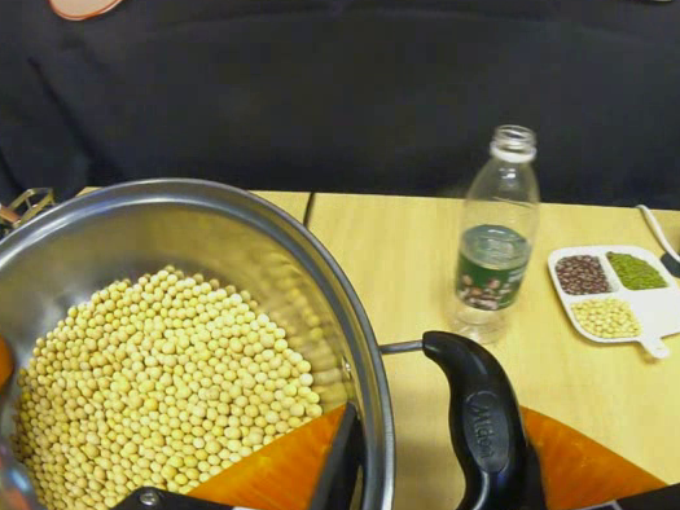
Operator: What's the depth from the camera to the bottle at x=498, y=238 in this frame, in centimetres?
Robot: 28.8
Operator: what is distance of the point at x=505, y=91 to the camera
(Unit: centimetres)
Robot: 52.7
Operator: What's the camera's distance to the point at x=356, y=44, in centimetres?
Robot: 51.6
